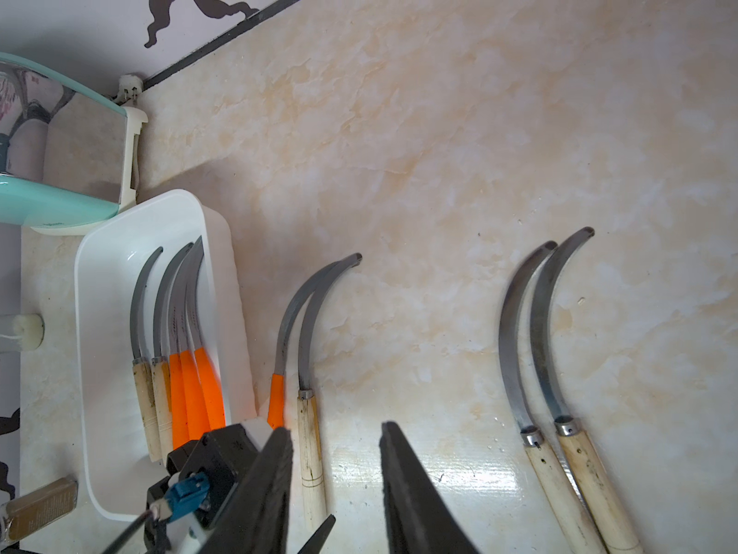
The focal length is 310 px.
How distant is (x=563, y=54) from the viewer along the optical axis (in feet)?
1.07

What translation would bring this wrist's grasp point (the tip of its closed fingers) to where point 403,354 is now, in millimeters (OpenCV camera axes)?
(46, 31, 253)

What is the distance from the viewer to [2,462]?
1.759 ft

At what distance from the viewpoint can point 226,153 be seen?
43.8 centimetres

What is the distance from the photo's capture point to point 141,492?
0.38 m

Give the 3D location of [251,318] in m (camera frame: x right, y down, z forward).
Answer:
(-0.161, 0.052, 0.406)

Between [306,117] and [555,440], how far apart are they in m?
0.43

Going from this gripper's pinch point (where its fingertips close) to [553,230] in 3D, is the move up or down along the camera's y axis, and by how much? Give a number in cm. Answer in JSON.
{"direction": "up", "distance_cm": 9.0}

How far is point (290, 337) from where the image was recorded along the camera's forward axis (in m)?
0.39

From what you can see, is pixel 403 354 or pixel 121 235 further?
pixel 121 235

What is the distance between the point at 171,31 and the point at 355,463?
2.061 feet

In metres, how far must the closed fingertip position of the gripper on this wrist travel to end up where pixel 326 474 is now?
0.32

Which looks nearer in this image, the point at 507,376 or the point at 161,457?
the point at 507,376

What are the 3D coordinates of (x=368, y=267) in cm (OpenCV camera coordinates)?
(-0.2, -1.2, 36.7)

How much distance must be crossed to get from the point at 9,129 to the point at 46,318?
0.37m

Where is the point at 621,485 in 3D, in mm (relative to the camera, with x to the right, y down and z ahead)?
(211, 164, 293)

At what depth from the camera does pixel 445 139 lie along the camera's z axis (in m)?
0.35

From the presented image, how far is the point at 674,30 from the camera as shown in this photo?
12.01 inches

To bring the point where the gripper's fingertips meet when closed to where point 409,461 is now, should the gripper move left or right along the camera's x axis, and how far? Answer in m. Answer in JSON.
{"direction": "right", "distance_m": 0.019}

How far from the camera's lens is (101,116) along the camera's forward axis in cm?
40.8

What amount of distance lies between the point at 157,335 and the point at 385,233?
36.3cm

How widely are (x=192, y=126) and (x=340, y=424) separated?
0.47 m

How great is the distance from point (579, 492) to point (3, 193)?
675 mm

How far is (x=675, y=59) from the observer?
0.30 metres

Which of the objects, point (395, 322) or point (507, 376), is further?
point (395, 322)
